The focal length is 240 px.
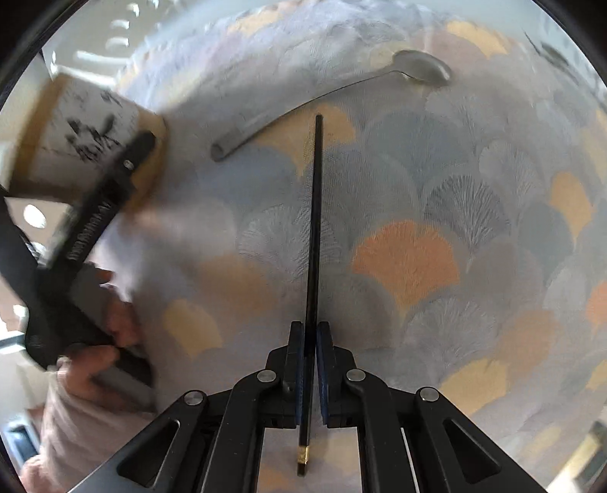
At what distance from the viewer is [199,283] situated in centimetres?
15.8

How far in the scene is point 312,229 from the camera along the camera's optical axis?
133 millimetres

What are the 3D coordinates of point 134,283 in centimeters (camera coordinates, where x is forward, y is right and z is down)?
(18.1, -16.1, 3.2)

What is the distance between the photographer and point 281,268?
0.461 ft

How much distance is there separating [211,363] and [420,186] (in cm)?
18.6

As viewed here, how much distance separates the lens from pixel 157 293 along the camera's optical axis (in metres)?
0.169

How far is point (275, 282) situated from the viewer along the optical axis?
0.463 feet

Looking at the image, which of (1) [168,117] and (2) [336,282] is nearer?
(2) [336,282]

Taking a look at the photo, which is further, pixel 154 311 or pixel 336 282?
pixel 154 311

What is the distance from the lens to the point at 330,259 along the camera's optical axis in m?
0.130

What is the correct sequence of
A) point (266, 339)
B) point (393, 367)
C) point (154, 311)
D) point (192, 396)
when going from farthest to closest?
point (154, 311)
point (266, 339)
point (393, 367)
point (192, 396)

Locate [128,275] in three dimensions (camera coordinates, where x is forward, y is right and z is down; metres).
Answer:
(0.186, -0.173, 0.024)

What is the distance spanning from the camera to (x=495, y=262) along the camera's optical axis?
104 mm

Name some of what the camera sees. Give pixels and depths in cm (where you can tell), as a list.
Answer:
- patterned tablecloth [410, 261]: 11.8 cm
- holder cup [77, 132]
- black chopstick [316, 212]: 13.4 cm
- metal spoon [421, 67]

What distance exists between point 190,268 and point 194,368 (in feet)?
0.268

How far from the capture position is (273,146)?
0.146 metres

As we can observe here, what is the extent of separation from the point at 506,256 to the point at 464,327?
52mm

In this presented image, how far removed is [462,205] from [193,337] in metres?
0.205
